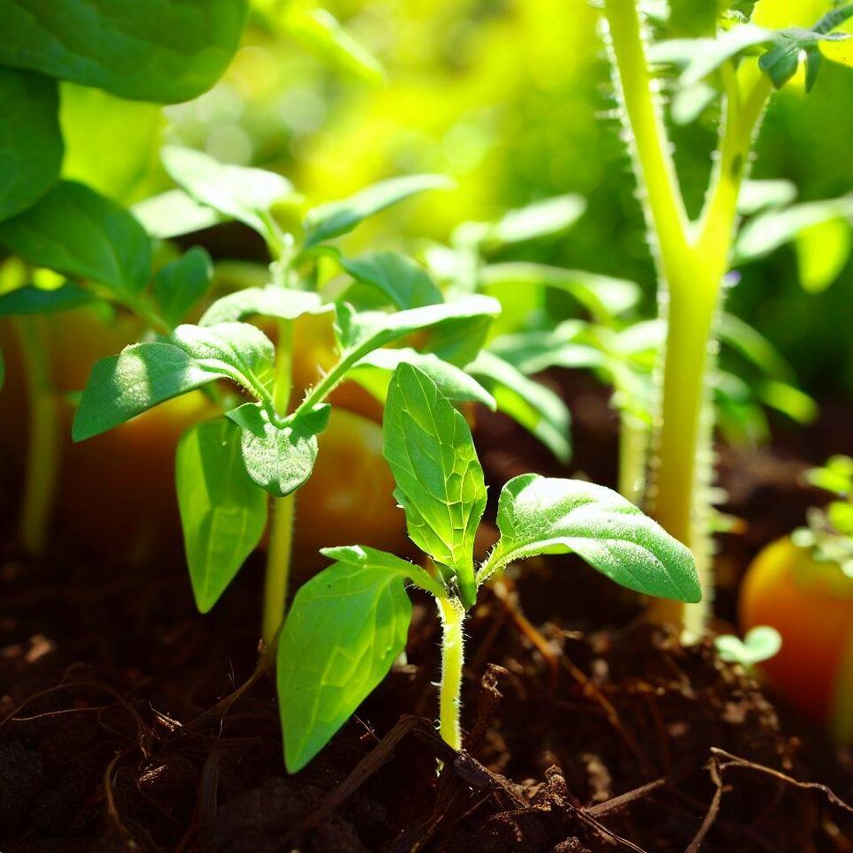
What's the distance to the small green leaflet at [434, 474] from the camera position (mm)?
Around 223 mm.

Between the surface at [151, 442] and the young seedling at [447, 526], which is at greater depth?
I'd go with the surface at [151, 442].

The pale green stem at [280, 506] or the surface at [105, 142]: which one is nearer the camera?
The pale green stem at [280, 506] is closer.

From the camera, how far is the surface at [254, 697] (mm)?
Depth: 237 mm.

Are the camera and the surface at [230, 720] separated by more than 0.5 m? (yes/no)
No.

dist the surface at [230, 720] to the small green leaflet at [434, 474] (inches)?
approx 2.1 in

